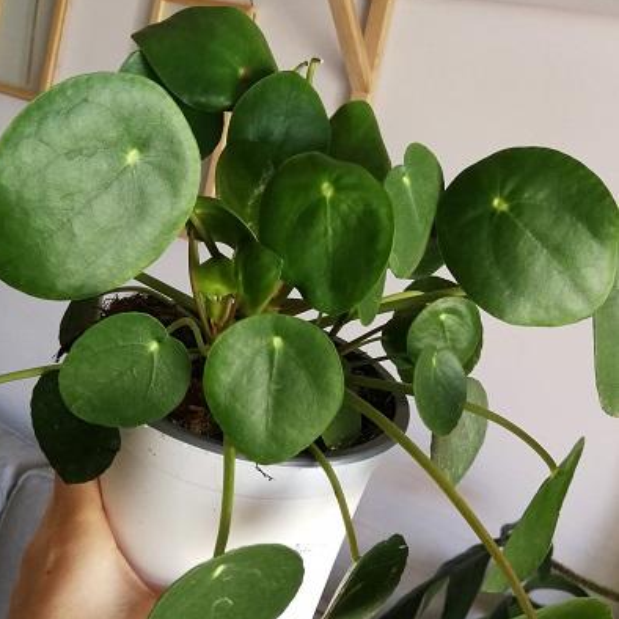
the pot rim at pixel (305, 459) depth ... 0.542 m.
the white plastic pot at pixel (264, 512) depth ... 0.547 m.
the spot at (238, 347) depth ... 0.497 m.
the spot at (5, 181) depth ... 0.465 m.
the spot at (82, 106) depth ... 0.468 m.
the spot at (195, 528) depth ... 0.551 m.
